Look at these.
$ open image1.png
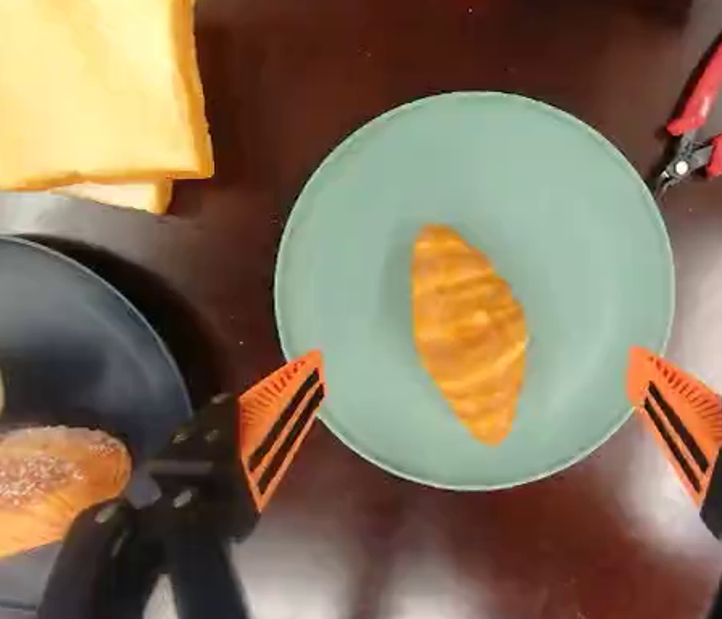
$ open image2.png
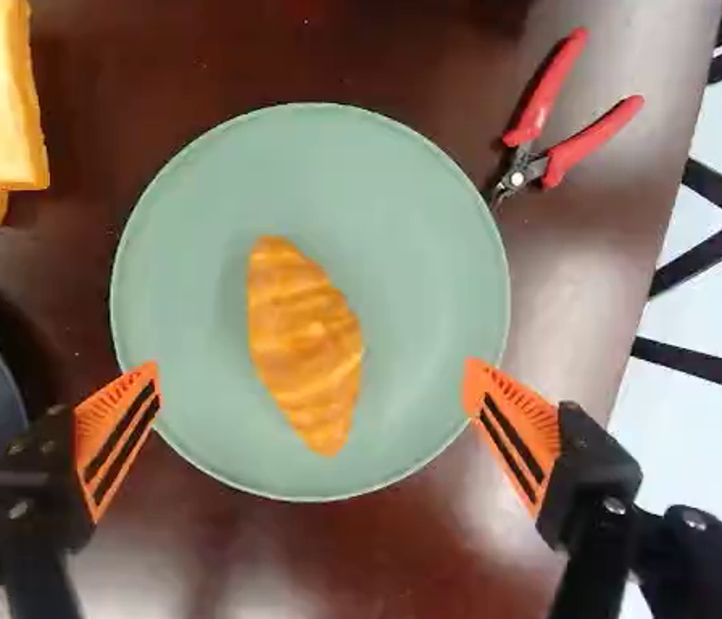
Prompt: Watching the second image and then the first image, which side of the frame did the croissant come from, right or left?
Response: left

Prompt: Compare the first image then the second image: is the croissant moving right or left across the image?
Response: left

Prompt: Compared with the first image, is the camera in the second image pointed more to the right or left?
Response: right

